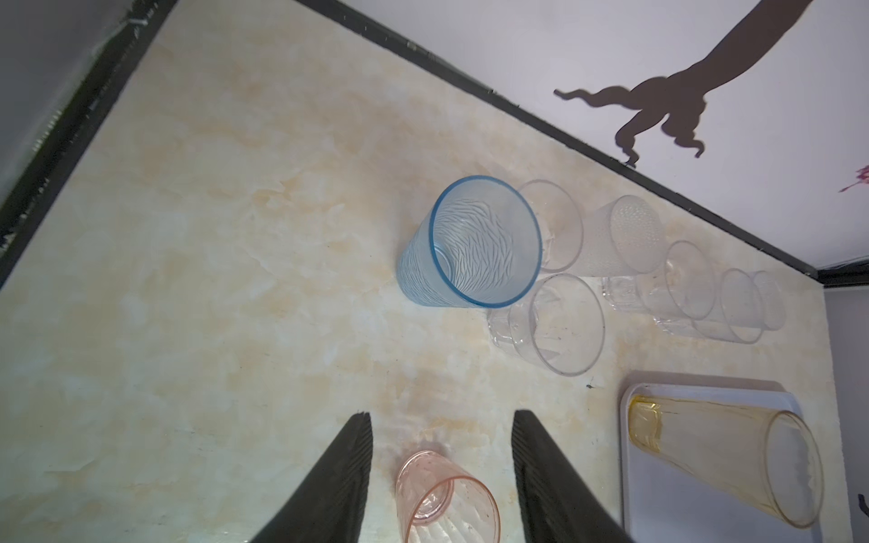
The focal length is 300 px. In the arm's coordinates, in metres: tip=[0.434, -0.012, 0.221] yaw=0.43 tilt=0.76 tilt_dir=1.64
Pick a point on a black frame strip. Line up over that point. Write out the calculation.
Black frame strip: pixel (354, 23)
Spot straight below the gripper: (365, 369)
Gap right in the image ~ -0.030 m
Gap up in the image ~ 0.373 m
Image right, in the arm's axes = (cos(yaw), sin(yaw)) = (cos(0.43), sin(0.43)) = (0.909, 0.417)
Image up, in the arm's axes = (-sin(yaw), cos(yaw)) = (-0.417, 0.909)
Move = gap right * image right + gap up * image up = -0.030 * (0.909, 0.417) + 0.373 * (-0.417, 0.909) = (-0.183, 0.327) m
Goal = tip + move = (0.434, -0.012) + (-0.183, 0.327) = (0.251, 0.315) m
Distance to move = sqrt((-0.183)**2 + 0.327**2) = 0.375 m
Lined up already (within 0.02 m)? 0.375 >= 0.02, so no
